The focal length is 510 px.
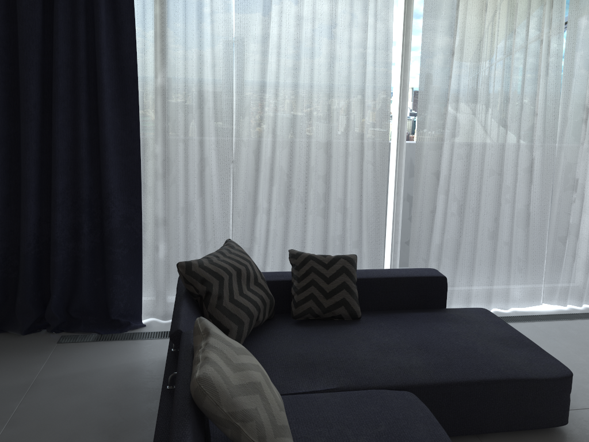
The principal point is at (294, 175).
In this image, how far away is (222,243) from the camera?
3.53 meters

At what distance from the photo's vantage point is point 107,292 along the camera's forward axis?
337 centimetres

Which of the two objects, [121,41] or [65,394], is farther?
[121,41]

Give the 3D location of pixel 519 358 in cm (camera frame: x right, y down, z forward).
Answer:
(111, 90, 250)

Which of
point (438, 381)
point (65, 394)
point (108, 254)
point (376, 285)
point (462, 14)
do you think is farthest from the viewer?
point (462, 14)

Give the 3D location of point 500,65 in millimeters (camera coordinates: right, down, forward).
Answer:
(1483, -795, 3663)

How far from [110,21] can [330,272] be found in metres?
2.05

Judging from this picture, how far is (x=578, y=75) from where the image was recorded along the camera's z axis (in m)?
3.79

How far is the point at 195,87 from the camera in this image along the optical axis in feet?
11.1

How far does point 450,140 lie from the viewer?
3.66 meters

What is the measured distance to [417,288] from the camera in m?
3.10

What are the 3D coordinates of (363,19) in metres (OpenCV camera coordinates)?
(0.47, -1.06, 3.45)

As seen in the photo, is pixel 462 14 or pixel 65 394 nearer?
pixel 65 394

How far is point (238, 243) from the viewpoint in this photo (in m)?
3.56

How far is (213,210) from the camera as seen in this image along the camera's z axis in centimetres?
351

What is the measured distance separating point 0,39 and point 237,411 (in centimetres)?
268

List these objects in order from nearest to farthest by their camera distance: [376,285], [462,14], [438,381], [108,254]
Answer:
1. [438,381]
2. [376,285]
3. [108,254]
4. [462,14]

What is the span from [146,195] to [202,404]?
2.09 metres

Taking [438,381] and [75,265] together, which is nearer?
[438,381]

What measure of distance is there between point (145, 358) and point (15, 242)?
115cm

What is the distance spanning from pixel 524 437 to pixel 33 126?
3170 millimetres

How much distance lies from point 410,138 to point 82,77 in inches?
91.2

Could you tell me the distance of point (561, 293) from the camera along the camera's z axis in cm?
399
